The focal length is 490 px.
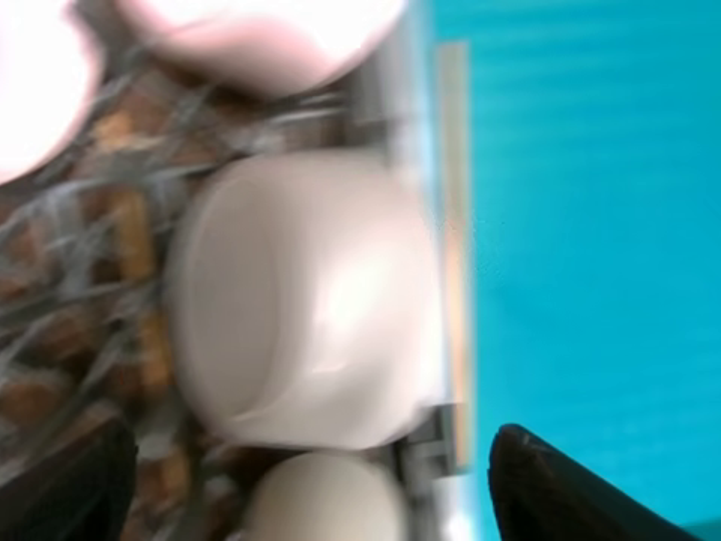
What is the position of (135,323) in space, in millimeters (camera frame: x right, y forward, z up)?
(-116, 242, -28)

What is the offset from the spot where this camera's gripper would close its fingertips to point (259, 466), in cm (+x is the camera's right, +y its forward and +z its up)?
(-4.7, 17.3, -7.6)

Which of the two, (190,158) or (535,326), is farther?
(535,326)

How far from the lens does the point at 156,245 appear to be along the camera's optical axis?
0.24m

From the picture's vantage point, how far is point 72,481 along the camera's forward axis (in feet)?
0.22

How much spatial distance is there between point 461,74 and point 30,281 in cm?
25.0

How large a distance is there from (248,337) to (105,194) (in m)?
0.13

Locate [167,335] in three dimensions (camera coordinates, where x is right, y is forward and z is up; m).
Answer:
(-0.101, 0.246, -0.034)

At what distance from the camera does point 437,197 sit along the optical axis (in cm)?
27.7

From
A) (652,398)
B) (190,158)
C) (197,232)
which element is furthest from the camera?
(652,398)

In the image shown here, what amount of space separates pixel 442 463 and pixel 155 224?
0.17 m

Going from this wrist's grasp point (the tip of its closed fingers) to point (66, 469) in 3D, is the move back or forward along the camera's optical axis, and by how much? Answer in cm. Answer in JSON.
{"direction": "back", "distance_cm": 2.8}

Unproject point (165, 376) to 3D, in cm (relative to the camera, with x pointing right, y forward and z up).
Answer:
(-10.3, 24.8, -5.6)

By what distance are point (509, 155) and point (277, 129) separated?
132mm

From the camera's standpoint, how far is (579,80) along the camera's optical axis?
289 millimetres

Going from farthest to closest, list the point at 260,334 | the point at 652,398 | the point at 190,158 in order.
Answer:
the point at 652,398
the point at 190,158
the point at 260,334

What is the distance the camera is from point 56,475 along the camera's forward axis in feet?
0.21

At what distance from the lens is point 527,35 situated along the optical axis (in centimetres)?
27.9

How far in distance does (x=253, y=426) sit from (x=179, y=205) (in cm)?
13.5

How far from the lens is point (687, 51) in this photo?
30.2 centimetres

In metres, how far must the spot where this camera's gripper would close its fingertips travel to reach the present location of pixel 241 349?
0.06

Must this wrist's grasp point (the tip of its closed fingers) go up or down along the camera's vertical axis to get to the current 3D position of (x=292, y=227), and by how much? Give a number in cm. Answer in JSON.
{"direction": "up", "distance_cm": 4.6}

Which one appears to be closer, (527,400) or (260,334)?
(260,334)

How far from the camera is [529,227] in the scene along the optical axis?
293 mm

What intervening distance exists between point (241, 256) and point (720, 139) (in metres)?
0.31

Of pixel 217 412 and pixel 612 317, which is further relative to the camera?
pixel 612 317

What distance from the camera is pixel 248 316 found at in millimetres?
149
